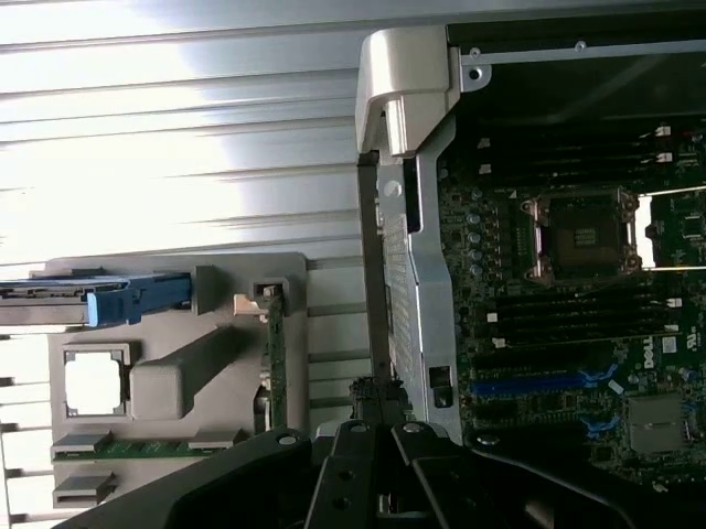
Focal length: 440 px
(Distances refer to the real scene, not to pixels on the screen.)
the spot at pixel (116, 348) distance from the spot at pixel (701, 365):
0.483 meters
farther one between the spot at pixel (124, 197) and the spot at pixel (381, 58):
the spot at pixel (124, 197)
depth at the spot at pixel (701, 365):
0.358 meters
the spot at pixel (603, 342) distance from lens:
0.356 meters
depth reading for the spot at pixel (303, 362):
0.368 meters
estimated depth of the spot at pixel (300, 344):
0.368 meters
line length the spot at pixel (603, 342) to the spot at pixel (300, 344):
0.252 meters
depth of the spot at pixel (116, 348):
0.351 meters
